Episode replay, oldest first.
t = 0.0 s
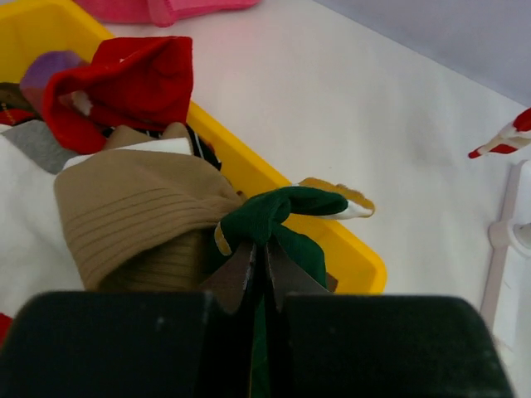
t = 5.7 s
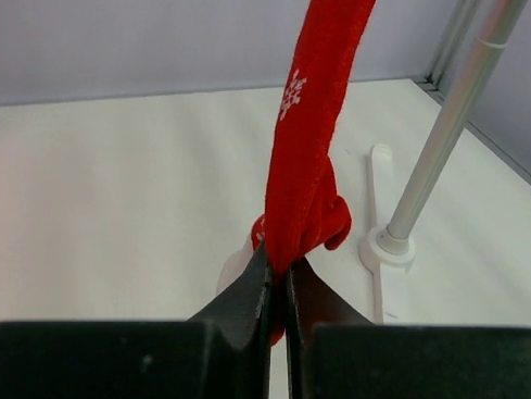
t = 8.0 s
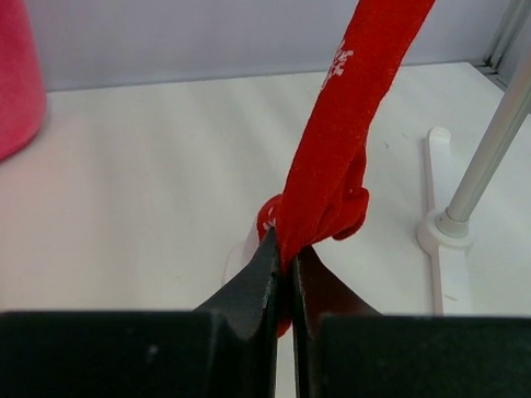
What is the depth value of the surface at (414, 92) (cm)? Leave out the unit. 68.7
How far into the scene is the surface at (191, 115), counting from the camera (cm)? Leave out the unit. 59.1
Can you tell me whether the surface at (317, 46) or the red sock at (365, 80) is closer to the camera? red sock at (365, 80)
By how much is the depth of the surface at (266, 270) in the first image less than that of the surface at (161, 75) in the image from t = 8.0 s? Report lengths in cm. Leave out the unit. 55.9
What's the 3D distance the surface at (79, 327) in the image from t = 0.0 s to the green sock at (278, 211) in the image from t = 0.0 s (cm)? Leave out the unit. 10.6
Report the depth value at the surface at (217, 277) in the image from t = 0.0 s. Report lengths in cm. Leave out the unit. 9.1
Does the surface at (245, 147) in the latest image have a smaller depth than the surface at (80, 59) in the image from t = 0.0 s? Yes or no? No
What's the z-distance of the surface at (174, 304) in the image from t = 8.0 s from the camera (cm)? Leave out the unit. 38.9
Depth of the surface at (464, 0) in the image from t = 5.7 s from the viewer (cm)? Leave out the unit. 76.5
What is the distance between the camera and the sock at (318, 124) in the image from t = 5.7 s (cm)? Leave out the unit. 10.9
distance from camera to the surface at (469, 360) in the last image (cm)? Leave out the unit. 3.1
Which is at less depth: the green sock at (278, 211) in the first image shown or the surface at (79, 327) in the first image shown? surface at (79, 327) in the first image shown
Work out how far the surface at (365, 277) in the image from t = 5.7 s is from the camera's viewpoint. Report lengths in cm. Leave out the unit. 44.9
